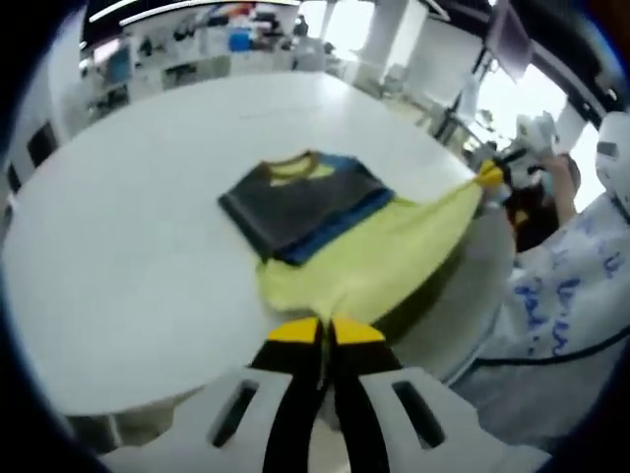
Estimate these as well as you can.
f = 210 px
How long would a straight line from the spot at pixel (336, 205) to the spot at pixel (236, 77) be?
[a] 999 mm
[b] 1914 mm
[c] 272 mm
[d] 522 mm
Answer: [a] 999 mm
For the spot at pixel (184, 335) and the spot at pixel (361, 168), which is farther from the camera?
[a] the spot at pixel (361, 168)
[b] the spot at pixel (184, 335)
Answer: [a] the spot at pixel (361, 168)
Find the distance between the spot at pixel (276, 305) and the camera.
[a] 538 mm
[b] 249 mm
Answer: [b] 249 mm
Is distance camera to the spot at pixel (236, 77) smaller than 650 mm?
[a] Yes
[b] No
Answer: [b] No
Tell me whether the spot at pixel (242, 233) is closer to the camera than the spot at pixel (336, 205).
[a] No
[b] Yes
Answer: [b] Yes
